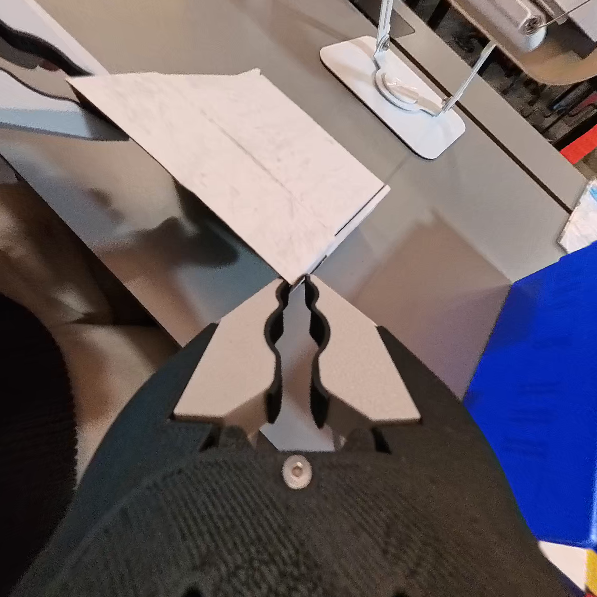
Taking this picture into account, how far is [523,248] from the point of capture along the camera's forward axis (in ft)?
1.144

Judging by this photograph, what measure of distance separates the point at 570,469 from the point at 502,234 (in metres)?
0.313

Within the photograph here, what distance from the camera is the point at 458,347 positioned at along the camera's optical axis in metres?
0.251

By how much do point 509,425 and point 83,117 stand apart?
1.064ft

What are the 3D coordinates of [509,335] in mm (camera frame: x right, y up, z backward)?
(205, -36, -243)

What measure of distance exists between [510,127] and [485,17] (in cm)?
34.7

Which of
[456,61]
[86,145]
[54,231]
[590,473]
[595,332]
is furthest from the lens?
[456,61]

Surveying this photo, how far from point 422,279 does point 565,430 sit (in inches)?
6.31

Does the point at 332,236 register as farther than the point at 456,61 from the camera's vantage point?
No

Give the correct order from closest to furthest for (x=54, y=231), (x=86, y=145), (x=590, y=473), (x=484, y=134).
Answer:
1. (x=590, y=473)
2. (x=86, y=145)
3. (x=54, y=231)
4. (x=484, y=134)

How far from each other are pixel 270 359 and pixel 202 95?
0.593ft

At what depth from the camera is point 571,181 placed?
479 mm

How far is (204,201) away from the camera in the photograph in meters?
0.125

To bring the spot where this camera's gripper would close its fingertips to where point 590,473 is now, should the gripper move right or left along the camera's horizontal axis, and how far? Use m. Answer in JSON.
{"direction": "right", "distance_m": 0.139}

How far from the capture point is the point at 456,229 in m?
0.317

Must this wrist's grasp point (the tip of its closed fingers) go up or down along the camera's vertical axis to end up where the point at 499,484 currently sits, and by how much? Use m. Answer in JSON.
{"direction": "down", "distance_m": 0.053}

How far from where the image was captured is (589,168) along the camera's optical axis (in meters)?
2.526

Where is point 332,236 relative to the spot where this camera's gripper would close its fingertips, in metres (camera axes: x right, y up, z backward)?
(0.021, 0.024, -0.001)

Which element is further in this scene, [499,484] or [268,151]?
[268,151]

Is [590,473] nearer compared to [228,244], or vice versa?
[590,473]

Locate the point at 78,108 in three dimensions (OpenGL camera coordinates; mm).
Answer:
(-117, 101, -133)

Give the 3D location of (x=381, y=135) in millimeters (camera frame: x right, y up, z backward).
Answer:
(112, 220, -337)

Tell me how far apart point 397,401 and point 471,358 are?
9.38 inches

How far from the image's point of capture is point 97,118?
5.53 inches

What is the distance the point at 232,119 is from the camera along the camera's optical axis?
0.166 metres

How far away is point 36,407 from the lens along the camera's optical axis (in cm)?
17.2

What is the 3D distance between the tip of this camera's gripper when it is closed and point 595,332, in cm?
20.7
